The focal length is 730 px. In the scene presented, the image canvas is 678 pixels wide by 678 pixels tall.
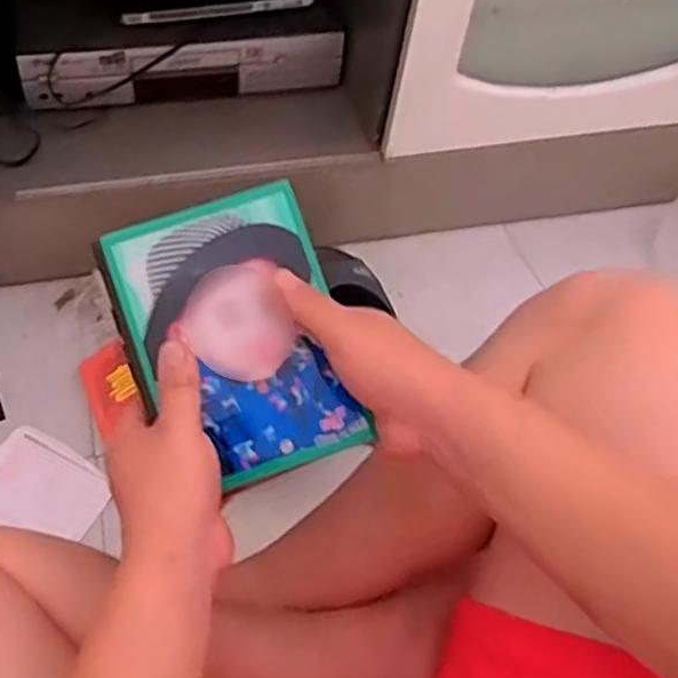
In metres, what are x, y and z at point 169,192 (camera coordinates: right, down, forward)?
(-0.209, -0.177, 0.858)

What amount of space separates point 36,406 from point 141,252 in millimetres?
407

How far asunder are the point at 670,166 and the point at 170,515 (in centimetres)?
94.4

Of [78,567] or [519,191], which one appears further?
[519,191]

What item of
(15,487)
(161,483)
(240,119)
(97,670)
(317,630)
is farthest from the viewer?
(240,119)

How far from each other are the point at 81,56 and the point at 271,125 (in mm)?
263

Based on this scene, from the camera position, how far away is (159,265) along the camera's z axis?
45.4cm

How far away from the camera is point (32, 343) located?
833mm

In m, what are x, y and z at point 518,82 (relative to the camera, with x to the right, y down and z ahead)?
(0.200, -0.296, 0.883)

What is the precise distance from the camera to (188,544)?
378 mm

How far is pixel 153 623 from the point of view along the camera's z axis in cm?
35.3

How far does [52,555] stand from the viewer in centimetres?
44.5

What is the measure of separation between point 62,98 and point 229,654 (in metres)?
0.699

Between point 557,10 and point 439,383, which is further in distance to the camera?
point 557,10

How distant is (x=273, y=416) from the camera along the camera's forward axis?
454 millimetres

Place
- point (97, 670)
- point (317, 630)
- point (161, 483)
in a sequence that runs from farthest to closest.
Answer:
point (317, 630) > point (161, 483) > point (97, 670)

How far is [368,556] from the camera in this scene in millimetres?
592

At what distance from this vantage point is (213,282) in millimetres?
459

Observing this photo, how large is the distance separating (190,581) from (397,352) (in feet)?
0.566

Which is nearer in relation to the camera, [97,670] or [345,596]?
[97,670]

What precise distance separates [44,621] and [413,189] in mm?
801

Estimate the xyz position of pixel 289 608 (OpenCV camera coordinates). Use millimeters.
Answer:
(-42, 210, 564)

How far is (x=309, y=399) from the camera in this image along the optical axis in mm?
460
